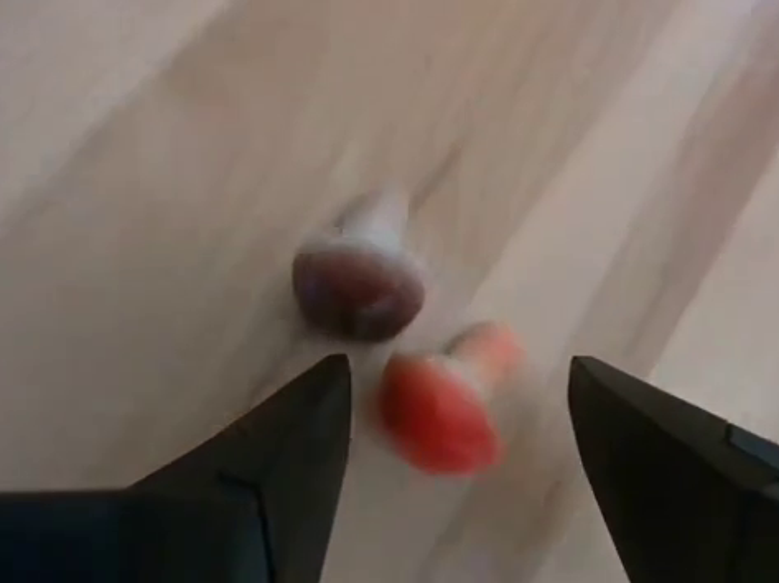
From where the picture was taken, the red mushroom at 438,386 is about 0.095 meters away.
